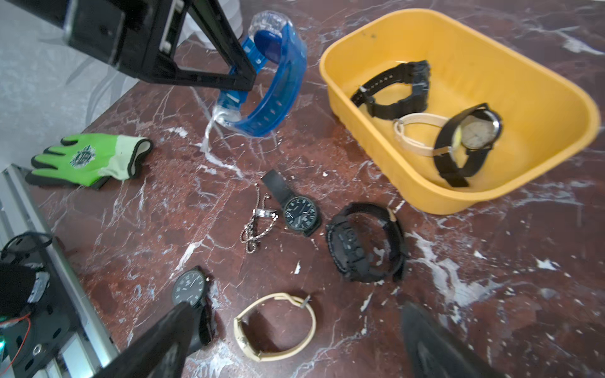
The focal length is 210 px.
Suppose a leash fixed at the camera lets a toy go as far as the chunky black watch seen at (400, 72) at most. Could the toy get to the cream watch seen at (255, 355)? Yes.
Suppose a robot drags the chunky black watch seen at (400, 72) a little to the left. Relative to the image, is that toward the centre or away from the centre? Toward the centre.
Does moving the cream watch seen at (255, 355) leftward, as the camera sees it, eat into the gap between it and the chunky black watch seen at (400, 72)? No.
